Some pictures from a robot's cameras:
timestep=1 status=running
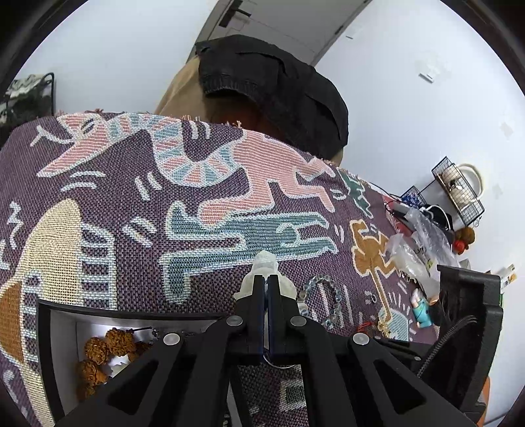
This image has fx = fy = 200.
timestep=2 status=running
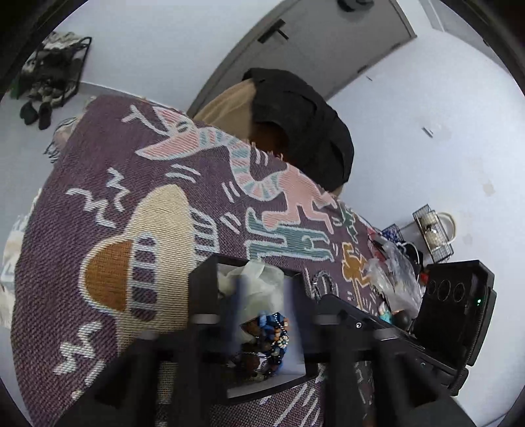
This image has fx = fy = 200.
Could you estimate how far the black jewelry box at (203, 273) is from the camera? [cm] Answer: 15.7
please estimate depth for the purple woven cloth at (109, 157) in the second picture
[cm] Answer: 16.6
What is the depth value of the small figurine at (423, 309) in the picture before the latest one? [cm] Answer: 28.5
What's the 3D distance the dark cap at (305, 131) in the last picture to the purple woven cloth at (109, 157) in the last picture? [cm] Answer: 53.1
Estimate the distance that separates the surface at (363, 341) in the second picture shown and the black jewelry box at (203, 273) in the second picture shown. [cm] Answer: 12.6
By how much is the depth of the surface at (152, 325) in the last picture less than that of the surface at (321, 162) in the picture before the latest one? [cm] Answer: 22.1
